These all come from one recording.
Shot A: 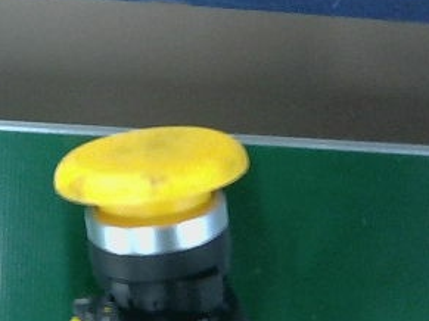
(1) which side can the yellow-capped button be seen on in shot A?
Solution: left
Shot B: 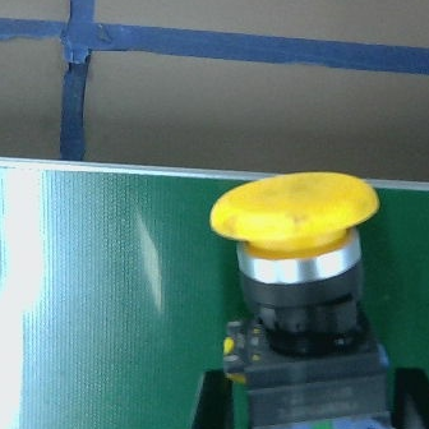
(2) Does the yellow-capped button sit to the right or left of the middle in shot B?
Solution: right
